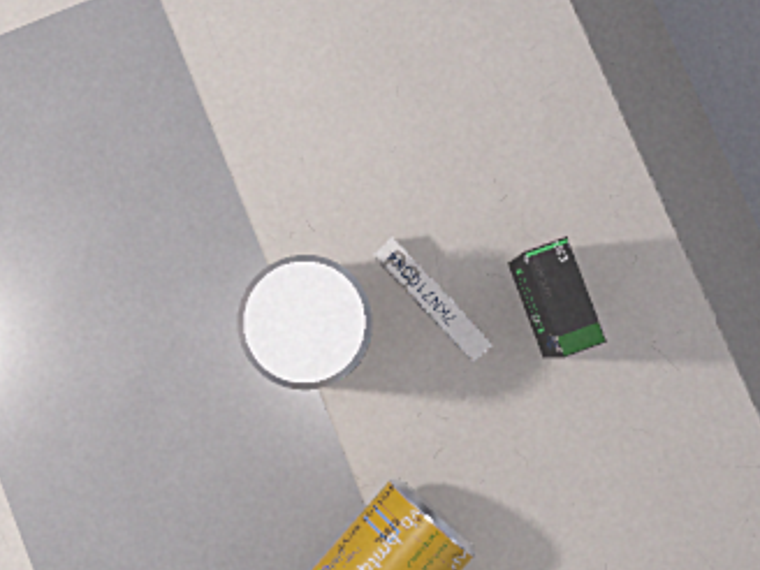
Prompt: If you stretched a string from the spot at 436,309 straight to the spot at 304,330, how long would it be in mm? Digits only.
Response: 115

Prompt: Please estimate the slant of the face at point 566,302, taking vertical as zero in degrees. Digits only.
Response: 90

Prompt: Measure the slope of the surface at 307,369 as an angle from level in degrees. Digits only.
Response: 1

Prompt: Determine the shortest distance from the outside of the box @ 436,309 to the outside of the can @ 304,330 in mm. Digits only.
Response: 20

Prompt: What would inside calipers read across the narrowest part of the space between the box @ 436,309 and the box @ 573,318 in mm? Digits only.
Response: 28

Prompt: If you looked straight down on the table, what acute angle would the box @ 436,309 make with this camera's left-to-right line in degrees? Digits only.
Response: 47

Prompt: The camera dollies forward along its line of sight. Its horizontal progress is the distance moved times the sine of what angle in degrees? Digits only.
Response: 3

